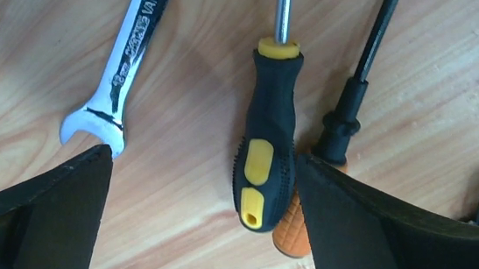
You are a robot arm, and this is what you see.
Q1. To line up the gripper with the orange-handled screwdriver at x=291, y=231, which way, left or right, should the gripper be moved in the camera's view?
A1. Right.

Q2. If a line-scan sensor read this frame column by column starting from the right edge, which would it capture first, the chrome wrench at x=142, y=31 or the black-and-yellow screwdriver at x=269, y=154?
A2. The black-and-yellow screwdriver.

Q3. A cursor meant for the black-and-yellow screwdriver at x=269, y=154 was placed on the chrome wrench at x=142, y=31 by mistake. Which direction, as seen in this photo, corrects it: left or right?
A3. Right.

